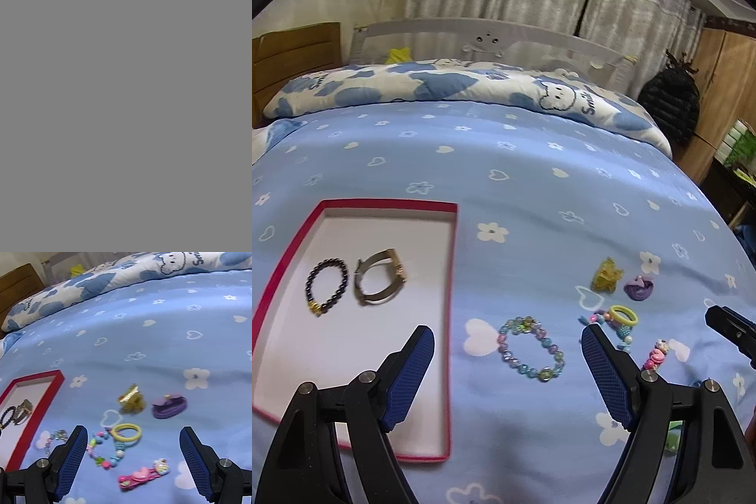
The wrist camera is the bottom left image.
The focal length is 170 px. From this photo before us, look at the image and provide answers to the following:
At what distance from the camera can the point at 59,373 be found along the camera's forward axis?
39.0cm

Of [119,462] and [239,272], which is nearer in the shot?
[119,462]

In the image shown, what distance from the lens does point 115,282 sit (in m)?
0.880

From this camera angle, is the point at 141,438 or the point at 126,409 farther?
the point at 126,409

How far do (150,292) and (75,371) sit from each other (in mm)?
496

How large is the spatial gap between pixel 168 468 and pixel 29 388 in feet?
1.390

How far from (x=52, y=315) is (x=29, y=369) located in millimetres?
605

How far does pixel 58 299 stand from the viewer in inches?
39.87

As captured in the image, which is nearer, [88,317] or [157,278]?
[88,317]

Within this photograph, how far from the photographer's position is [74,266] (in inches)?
57.86

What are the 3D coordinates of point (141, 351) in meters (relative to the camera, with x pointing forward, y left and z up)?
(0.375, -0.032, 0.059)

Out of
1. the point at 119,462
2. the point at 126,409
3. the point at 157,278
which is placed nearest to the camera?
the point at 119,462

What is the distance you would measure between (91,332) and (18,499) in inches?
19.73

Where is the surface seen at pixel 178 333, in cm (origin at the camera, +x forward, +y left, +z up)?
(37.7, -12.0, 10.3)

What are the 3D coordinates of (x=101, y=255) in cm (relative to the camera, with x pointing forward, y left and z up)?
(133.5, 24.1, 116.2)

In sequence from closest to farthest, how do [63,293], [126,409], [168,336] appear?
[126,409]
[168,336]
[63,293]

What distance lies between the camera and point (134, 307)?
0.587m

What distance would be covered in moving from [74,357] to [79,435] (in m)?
0.396

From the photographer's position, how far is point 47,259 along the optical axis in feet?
4.736

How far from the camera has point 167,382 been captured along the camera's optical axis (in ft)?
0.911

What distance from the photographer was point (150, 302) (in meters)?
0.580

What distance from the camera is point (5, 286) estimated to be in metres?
1.191

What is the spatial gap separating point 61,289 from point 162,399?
45.78 inches
